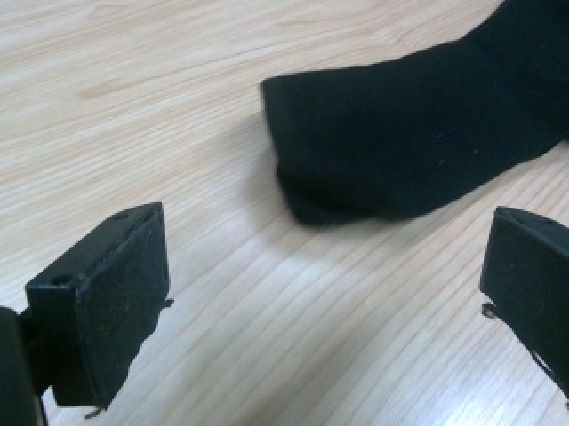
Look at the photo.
[INFO] the spot at pixel (504, 295) vs the spot at pixel (361, 272) nearer: The spot at pixel (504, 295)
[INFO] the spot at pixel (292, 283) ↔ the spot at pixel (361, 272) distance: 2.7 centimeters
[INFO] direct distance the spot at pixel (475, 304)–the spot at pixel (448, 267): 1.7 centimeters
[INFO] Euclidean the spot at pixel (504, 295)–the spot at pixel (411, 252): 6.3 centimeters
[INFO] depth at the spot at pixel (278, 130): 14.3 centimeters
[INFO] depth reading for the spot at pixel (475, 304): 14.3 centimeters
[INFO] depth to the spot at pixel (411, 252): 15.2 centimeters
[INFO] the spot at pixel (448, 267) z distance from camera: 15.1 centimeters
